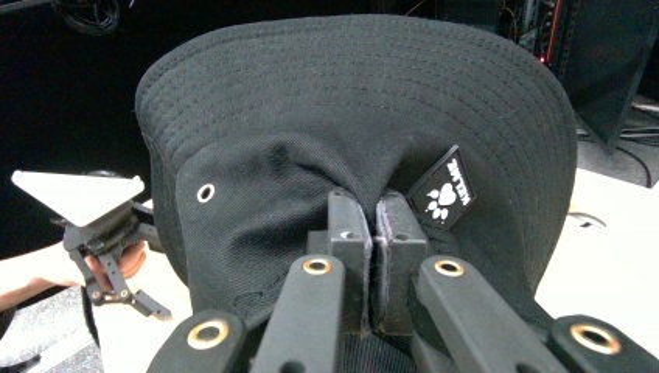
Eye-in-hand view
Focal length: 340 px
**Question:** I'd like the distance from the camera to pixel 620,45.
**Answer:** 120 cm.

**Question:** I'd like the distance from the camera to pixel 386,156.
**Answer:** 10 cm.

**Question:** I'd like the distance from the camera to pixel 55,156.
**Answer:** 102 cm.

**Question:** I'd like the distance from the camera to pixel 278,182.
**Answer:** 10 cm.

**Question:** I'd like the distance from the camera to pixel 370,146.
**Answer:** 11 cm.

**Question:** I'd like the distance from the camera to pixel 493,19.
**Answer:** 124 cm.

